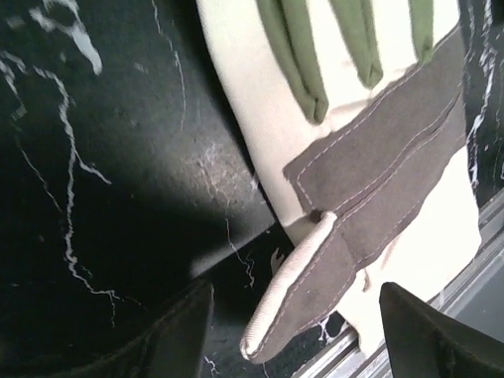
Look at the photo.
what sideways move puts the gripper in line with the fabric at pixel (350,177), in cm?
2.4 right
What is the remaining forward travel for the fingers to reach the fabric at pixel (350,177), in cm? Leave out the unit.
5.3
